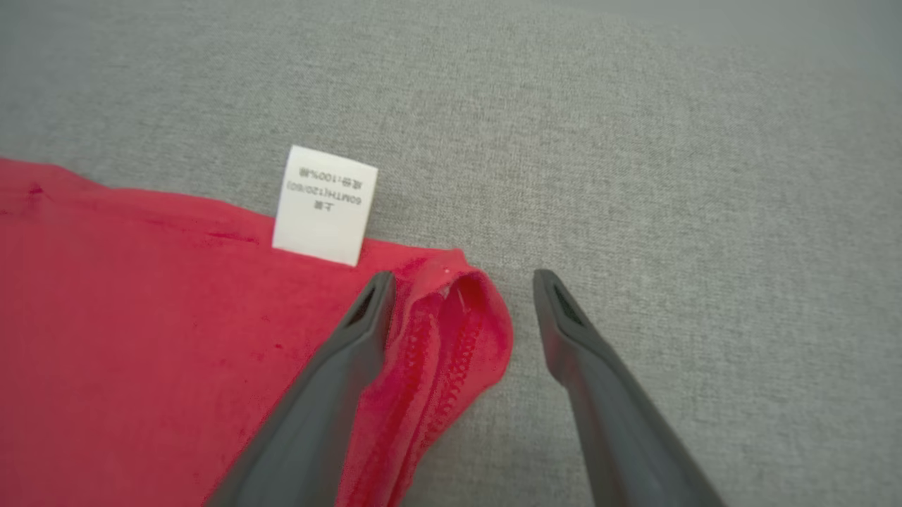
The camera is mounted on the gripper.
Input: narrower than 0.06 meters, the white label?
Output: yes
Input: depth from camera for the white label
Use m.
Output: 0.103 meters
